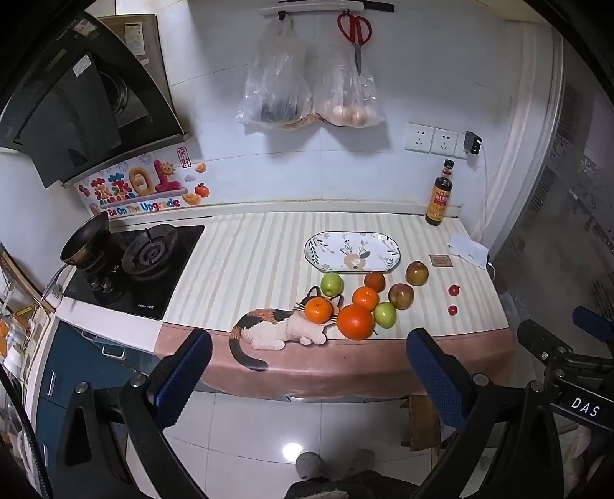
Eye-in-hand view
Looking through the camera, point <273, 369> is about 472 millimeters away.
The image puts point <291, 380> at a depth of 482 millimeters.
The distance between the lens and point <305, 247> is 678 millimeters.
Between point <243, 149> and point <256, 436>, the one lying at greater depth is point <256, 436>.
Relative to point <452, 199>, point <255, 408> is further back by 285 millimeters.
